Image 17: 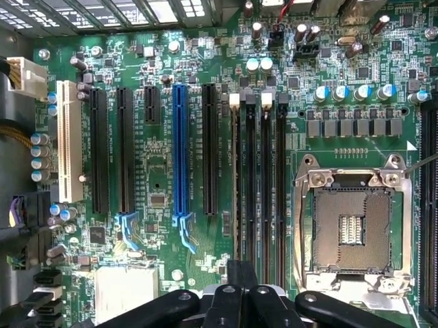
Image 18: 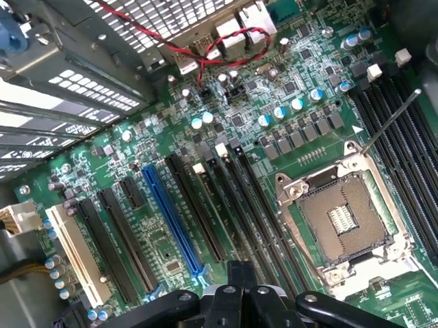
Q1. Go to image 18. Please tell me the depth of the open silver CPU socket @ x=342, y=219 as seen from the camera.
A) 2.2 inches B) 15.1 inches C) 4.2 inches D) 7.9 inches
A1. D

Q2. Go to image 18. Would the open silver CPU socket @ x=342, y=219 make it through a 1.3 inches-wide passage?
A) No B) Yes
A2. A

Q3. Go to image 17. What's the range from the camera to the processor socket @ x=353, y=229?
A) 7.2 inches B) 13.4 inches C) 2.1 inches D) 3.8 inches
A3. A

